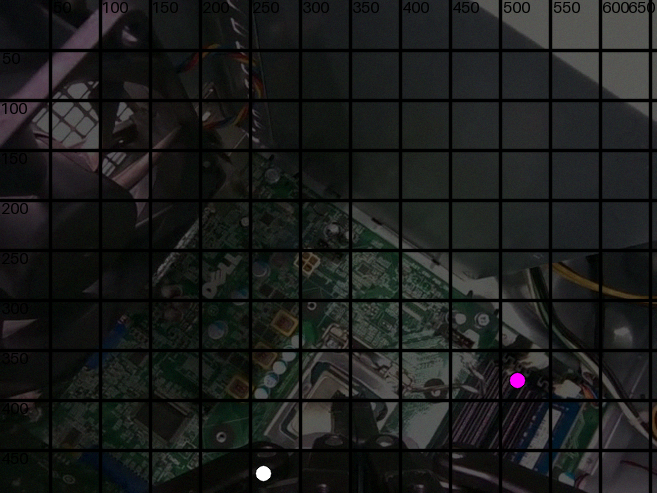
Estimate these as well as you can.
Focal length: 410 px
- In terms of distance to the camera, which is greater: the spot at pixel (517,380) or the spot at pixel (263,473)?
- the spot at pixel (517,380)
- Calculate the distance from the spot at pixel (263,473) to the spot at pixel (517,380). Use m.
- 0.156 m
